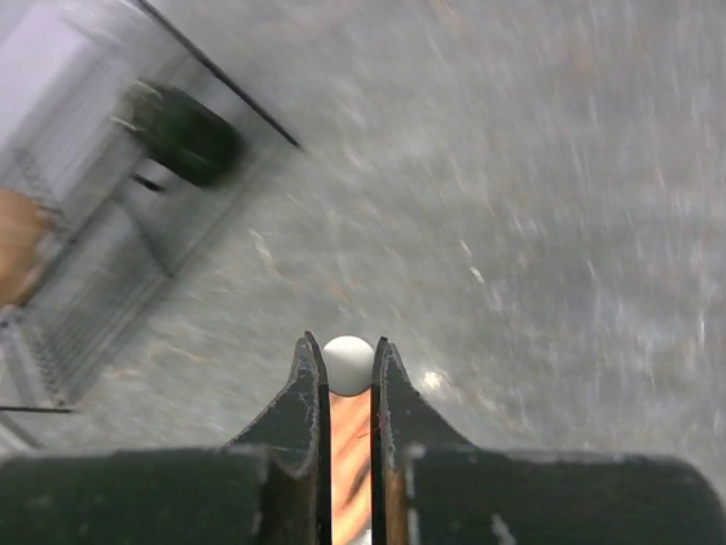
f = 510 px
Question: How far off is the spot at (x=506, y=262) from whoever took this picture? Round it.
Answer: About 43 cm

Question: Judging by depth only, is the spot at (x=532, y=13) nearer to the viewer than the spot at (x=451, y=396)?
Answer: No

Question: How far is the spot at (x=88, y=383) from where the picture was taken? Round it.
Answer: About 61 cm

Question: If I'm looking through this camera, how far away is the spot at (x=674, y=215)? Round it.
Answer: About 39 cm

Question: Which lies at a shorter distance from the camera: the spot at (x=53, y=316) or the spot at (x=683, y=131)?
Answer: The spot at (x=683, y=131)

